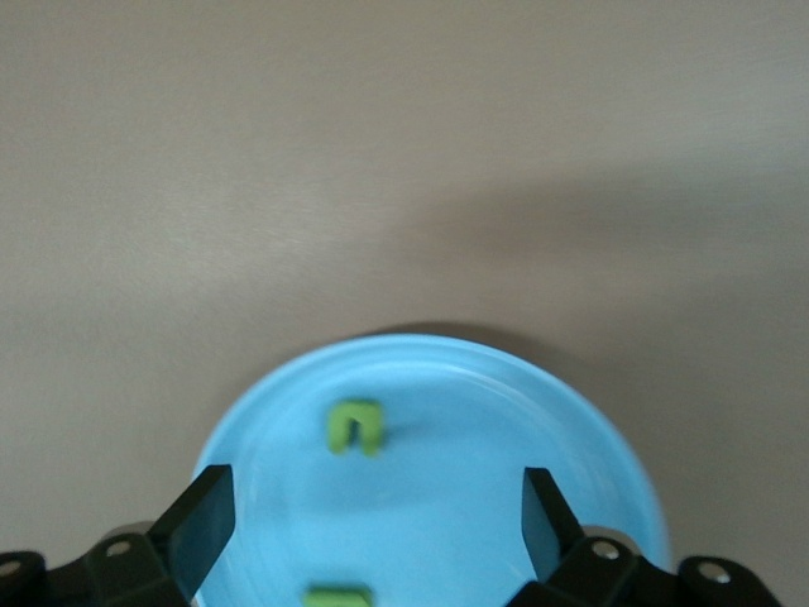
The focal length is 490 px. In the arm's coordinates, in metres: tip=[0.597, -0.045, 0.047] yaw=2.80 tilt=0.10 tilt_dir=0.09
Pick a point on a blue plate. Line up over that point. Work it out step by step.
Blue plate: pixel (444, 506)
Spot straight below the gripper: (395, 435)
Gap right in the image ≈ 0.021 m
Gap up in the image ≈ -0.034 m
Image right, in the arm's axes = (cos(yaw), sin(yaw)) = (cos(2.80), sin(2.80)) = (-0.942, 0.335)
Image up, in the arm's axes = (-sin(yaw), cos(yaw)) = (-0.335, -0.942)
Move = gap right × image right + gap up × image up = 0.021 × (-0.942, 0.335) + (-0.034) × (-0.335, -0.942) = (-0.008, 0.039) m
Target = tip + move = (0.597, -0.045) + (-0.008, 0.039) = (0.589, -0.006) m
Length of the move = √((-0.008)² + 0.039²) = 0.040 m
Lined up before moving (within 0.02 m)? 0.040 ≥ 0.02, so no
